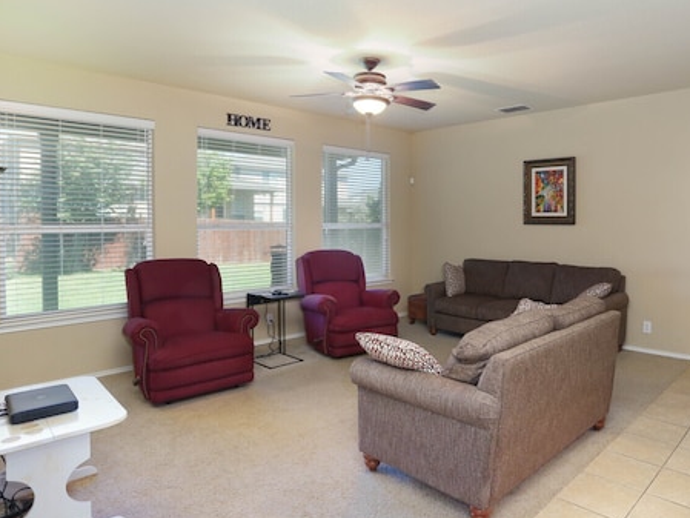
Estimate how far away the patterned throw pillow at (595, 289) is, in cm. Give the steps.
Opposite edges: (581, 293), (611, 293)
True size: about 24.6 cm
Size in the image = 611 - 581 = 30 px
Focal length: about 500 px
Depth = focal length * true size / size in the image = 500 * 24.6 / 30 = 410.0 cm
